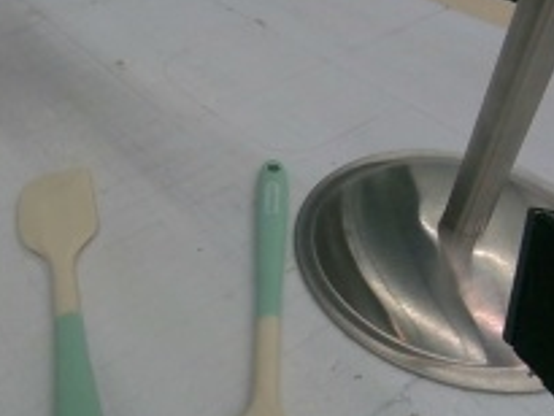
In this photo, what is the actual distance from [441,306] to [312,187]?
0.10 m

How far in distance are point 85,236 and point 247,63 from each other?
0.632 ft

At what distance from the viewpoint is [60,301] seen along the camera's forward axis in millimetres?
256

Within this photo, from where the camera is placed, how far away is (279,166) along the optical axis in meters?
0.33

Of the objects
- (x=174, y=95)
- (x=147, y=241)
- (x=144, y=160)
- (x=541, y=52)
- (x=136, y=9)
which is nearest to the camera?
(x=541, y=52)

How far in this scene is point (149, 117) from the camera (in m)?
0.37

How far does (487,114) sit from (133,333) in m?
0.17

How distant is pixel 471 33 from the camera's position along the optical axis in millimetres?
459

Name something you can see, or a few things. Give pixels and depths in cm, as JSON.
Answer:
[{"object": "pastry brush", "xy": [266, 330], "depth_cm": 25.0}, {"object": "cream spatula", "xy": [63, 290], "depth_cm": 26.1}]

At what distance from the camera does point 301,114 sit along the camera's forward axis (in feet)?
1.23

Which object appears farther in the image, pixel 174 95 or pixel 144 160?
pixel 174 95

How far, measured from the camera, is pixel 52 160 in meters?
0.33

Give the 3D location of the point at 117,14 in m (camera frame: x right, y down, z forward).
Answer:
(-0.133, -0.162, 0.474)

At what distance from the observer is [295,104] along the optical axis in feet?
1.26

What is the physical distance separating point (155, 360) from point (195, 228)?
0.260ft

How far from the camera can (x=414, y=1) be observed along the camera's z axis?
0.50 m

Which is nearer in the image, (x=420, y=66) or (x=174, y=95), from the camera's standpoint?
(x=174, y=95)

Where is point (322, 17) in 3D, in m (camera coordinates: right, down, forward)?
(0.034, -0.150, 0.476)
